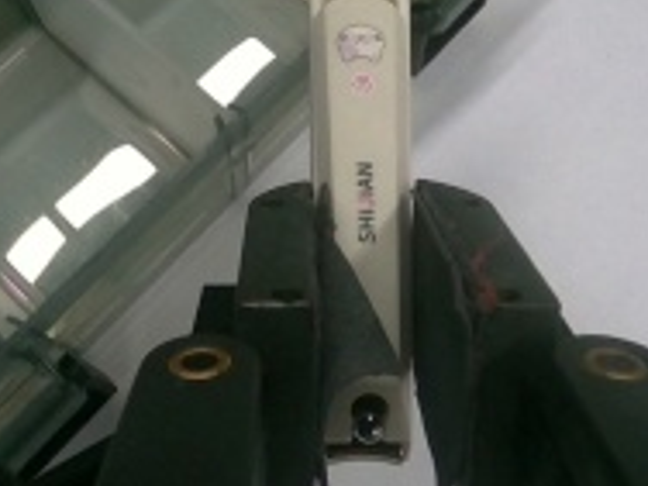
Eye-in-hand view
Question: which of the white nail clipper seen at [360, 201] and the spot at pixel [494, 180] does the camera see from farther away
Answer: spot at pixel [494, 180]

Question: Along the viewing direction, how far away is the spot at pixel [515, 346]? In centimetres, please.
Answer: 7.5

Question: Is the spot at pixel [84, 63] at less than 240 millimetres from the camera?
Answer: yes

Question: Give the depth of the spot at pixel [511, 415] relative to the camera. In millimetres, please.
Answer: 76

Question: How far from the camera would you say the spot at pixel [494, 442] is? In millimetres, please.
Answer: 77

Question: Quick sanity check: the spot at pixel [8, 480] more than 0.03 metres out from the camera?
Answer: yes

